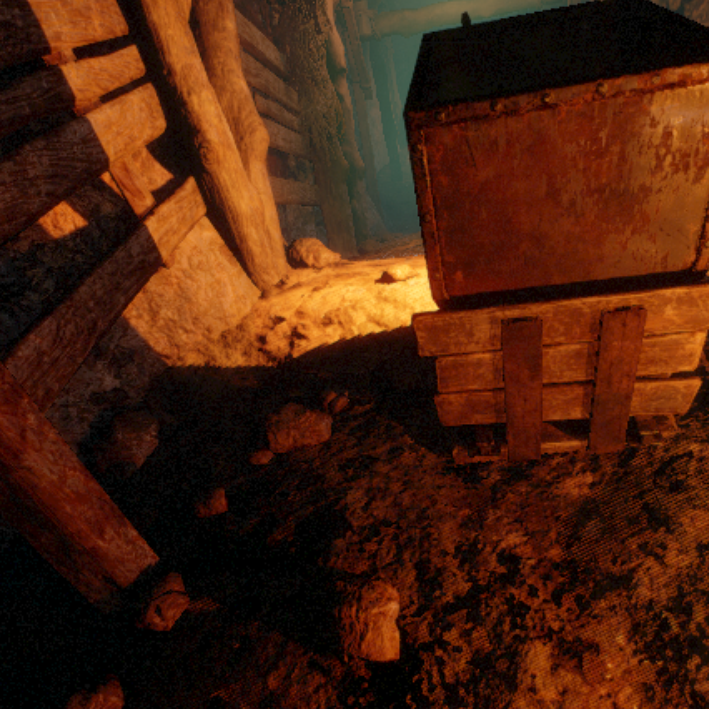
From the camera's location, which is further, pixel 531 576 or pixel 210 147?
pixel 210 147

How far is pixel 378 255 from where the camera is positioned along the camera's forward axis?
20.6ft

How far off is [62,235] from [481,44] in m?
2.43

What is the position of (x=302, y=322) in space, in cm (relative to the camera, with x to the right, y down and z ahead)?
(-35, -20, 384)

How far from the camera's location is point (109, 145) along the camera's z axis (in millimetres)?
3015

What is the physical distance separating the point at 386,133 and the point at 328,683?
15.8 m

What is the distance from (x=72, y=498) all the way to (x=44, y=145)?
1.53 m

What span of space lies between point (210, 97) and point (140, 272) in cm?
133

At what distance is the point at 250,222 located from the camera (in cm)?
406

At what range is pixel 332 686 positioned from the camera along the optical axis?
5.66 ft

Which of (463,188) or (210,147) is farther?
(210,147)

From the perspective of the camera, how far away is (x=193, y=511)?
2.43 meters

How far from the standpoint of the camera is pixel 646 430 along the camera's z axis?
2.20m

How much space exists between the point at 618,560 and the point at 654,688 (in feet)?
1.52

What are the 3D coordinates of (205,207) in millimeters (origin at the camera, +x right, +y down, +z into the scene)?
(-997, -979, 3961)

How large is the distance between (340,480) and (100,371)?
5.51ft

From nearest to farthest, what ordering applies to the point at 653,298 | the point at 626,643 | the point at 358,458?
1. the point at 626,643
2. the point at 653,298
3. the point at 358,458

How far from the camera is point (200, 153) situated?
12.1 feet

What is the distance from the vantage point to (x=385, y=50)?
57.5ft

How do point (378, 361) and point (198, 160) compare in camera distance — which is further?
point (198, 160)

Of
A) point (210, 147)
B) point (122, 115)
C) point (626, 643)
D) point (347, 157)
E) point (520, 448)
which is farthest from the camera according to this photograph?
point (347, 157)

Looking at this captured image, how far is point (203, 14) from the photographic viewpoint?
4.08 metres

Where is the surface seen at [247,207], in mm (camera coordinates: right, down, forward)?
(-728, -1003, 4019)
